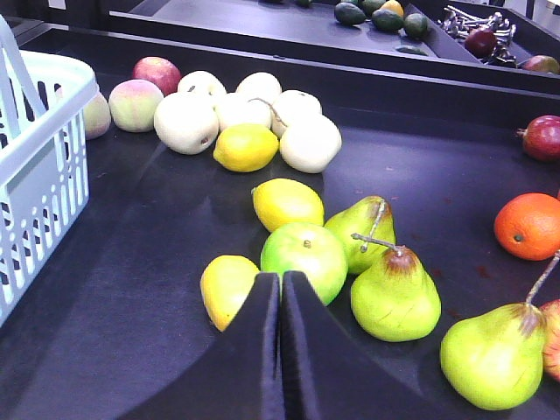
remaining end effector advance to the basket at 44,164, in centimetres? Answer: 25.1 centimetres more.
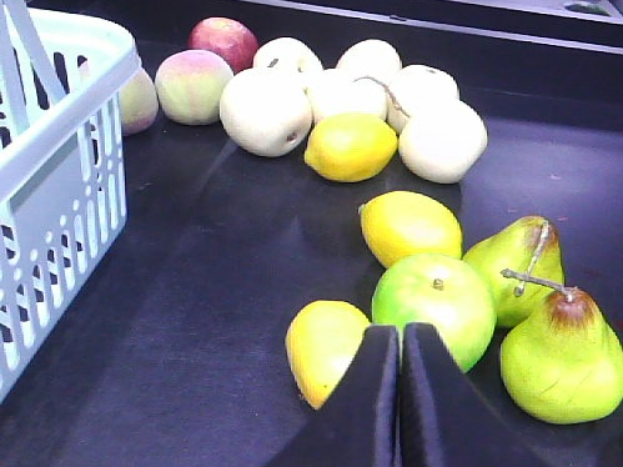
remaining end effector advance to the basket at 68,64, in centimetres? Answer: 34.9 centimetres more.
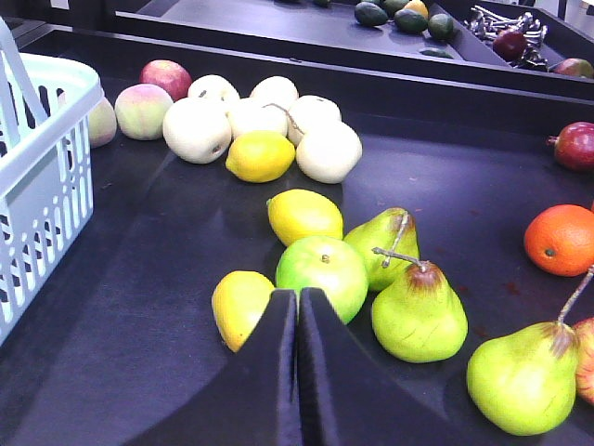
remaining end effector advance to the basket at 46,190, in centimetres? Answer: 25.1 centimetres more.
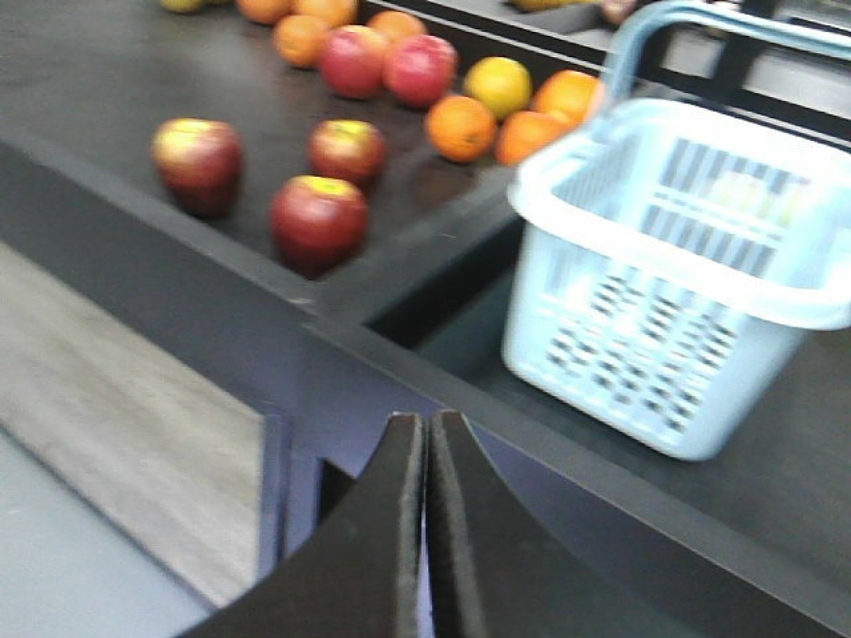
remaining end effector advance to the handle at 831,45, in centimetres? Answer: 31.0 centimetres more.
